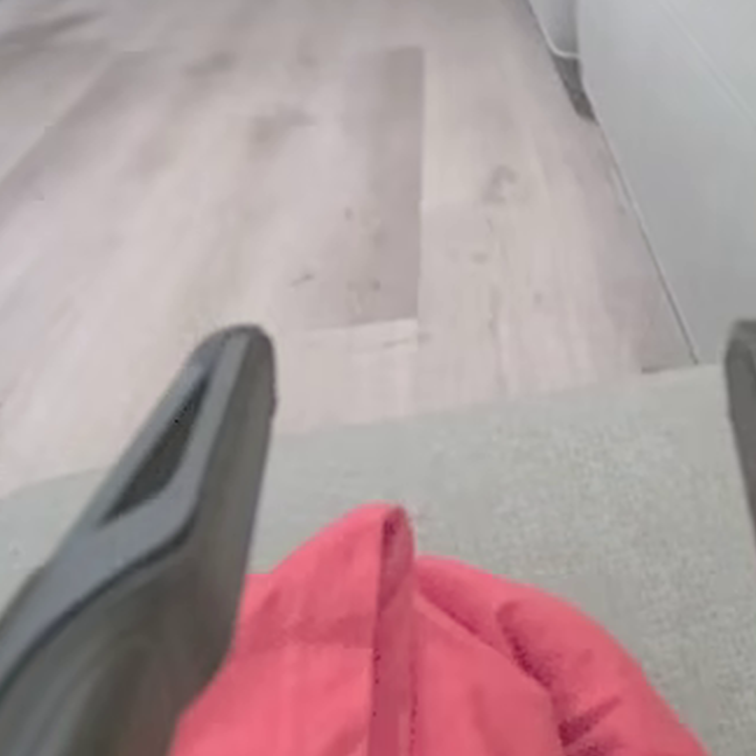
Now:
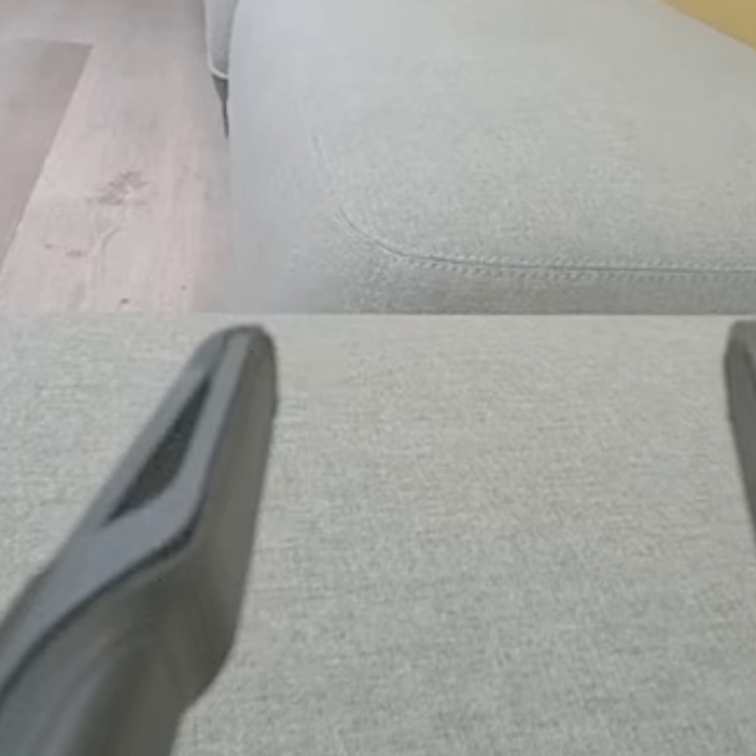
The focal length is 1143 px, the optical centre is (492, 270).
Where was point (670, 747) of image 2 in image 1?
out of view
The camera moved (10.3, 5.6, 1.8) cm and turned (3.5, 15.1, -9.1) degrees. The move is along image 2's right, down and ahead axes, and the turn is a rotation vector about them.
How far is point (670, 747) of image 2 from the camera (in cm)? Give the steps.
Same point in image 1: out of view, so can't triangulate
Depth: about 24.1 cm
